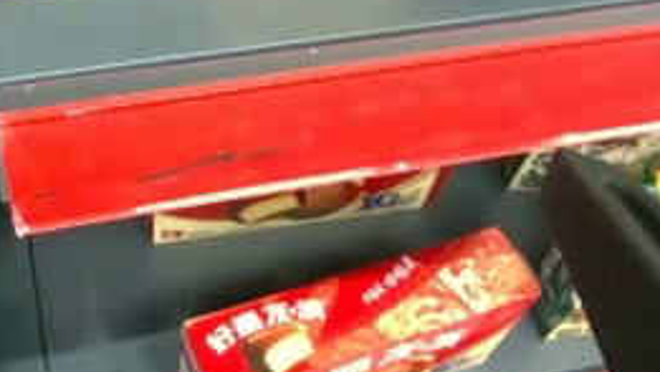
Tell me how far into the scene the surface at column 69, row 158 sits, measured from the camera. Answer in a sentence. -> The surface at column 69, row 158 has a depth from the camera of 21.5 cm.
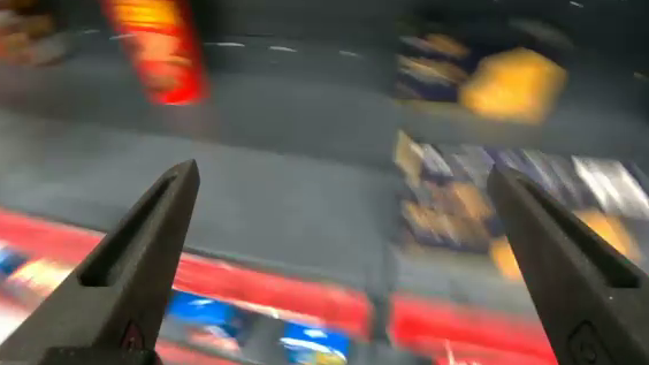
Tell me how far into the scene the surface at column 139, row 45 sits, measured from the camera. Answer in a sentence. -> The surface at column 139, row 45 has a depth from the camera of 41.5 cm.
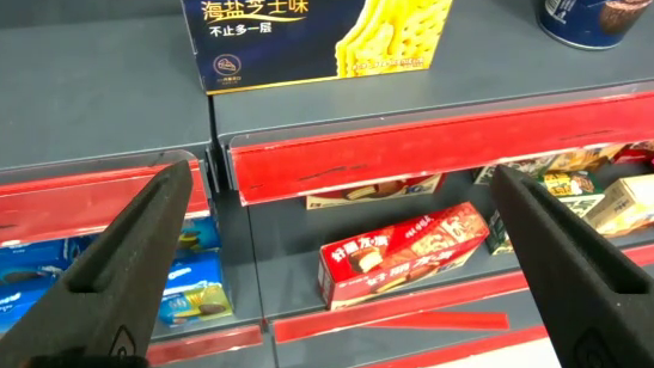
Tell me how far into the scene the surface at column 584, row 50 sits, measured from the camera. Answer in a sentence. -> The surface at column 584, row 50 has a depth from the camera of 27.9 cm.
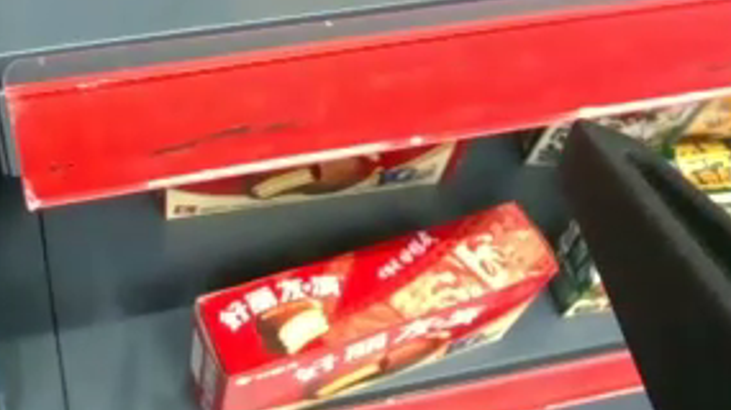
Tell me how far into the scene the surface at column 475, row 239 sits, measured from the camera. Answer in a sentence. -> The surface at column 475, row 239 has a depth from the camera of 53.7 cm.
